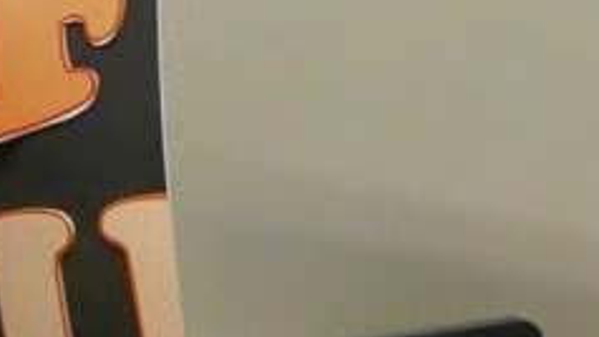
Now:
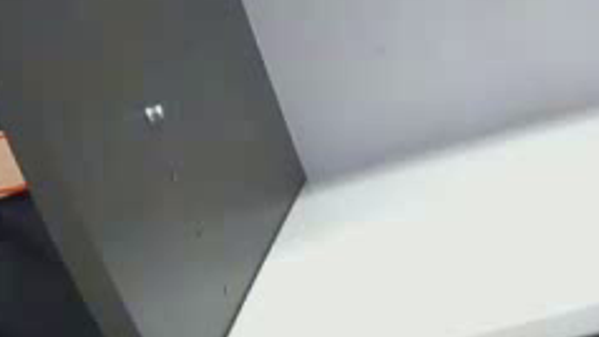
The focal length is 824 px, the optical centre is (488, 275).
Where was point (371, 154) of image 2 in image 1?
out of view
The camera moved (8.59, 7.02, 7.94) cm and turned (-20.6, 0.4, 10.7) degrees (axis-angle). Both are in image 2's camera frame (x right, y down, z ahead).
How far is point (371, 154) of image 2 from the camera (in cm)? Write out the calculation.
Match in image 1: out of view, so can't triangulate
Depth ≈ 55.9 cm
